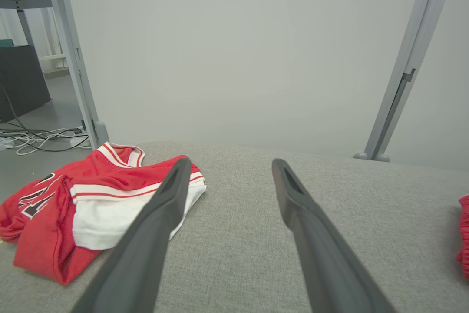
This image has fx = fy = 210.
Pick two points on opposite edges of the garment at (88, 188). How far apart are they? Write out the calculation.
Real size ≈ 21.4 cm
Opposite edges: (15, 265), (129, 146)
Size in pixels = sqrt((129 - 15)^2 + (265 - 146)^2) = 165 px
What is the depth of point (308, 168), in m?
0.356
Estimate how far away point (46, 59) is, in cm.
248.1
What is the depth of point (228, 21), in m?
0.574
